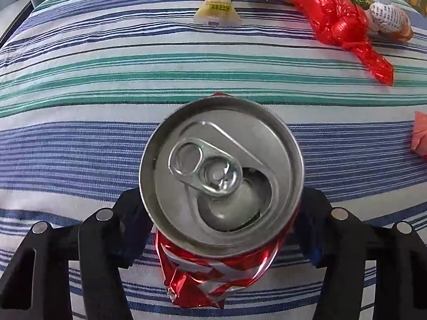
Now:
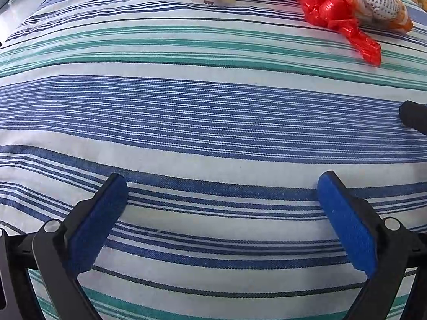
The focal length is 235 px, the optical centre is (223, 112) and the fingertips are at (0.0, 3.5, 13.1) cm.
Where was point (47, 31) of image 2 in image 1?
[31, 61]
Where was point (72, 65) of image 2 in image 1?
[69, 109]
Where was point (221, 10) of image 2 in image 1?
[228, 31]
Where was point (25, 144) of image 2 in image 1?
[35, 210]
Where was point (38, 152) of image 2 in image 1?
[53, 219]
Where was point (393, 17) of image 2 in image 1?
[398, 29]
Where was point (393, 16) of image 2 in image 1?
[399, 29]
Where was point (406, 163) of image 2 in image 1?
[426, 181]
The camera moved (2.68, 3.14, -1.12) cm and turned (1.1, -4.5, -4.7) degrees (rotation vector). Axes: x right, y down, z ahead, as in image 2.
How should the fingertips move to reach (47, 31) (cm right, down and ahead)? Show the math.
In image 1: (31, 61)
Lens distortion: too large to triangulate
Depth ≈ 21.0 cm
Right of the camera ≈ -21.1 cm
Down from the camera ≈ -9.8 cm
Offset = (right, down, depth) - fingertips = (-21.1, -9.8, 21.0) - (0.0, 3.5, 13.1) = (-21.1, -13.3, 7.9) cm
Between the fingers? no
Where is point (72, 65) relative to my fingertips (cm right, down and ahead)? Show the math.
In image 1: (69, 109)
Lens distortion: too large to triangulate
Depth ≈ 16.8 cm
Right of the camera ≈ -13.0 cm
Down from the camera ≈ -4.0 cm
Offset = (right, down, depth) - fingertips = (-13.0, -4.0, 16.8) - (0.0, 3.5, 13.1) = (-13.0, -7.5, 3.7) cm
Between the fingers? no
